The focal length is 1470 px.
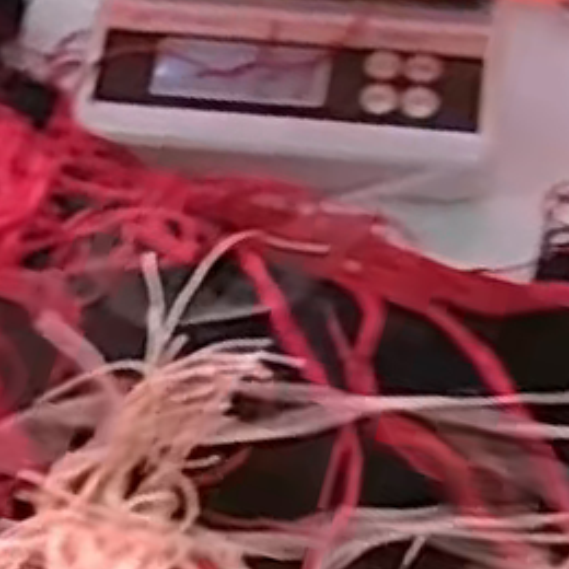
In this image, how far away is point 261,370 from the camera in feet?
1.45

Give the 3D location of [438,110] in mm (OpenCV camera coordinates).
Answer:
(56, -63, 527)

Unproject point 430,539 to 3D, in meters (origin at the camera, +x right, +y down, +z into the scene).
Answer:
(0.040, 0.069, 0.409)

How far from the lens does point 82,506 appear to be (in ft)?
1.43

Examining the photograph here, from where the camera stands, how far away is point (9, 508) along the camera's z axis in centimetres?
43.7

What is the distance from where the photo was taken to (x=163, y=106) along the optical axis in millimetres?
535

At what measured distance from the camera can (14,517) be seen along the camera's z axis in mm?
437

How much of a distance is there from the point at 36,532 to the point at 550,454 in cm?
14.8

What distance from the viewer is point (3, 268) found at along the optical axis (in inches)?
17.68

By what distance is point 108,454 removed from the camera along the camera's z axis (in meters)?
0.44

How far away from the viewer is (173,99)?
0.54 m

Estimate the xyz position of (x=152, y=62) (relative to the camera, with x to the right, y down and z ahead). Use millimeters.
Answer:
(-49, -82, 542)

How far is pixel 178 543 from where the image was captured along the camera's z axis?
42.7 cm
